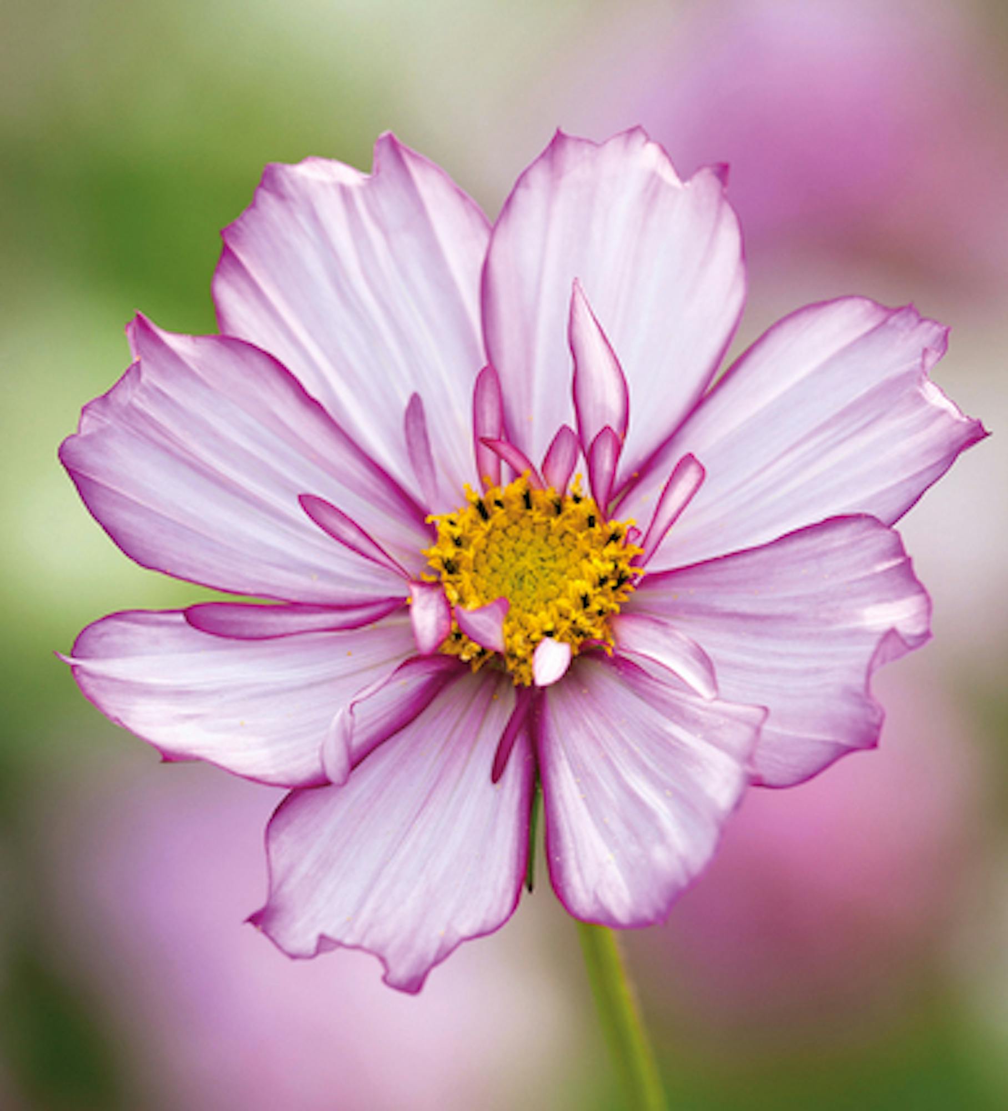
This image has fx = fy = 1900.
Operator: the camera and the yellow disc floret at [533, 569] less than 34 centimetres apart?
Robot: yep
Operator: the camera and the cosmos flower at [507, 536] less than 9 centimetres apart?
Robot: nope
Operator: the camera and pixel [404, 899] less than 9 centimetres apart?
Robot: nope
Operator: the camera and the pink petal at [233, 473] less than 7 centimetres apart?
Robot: nope
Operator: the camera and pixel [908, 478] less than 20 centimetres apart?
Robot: yep
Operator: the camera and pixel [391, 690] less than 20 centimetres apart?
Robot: yep
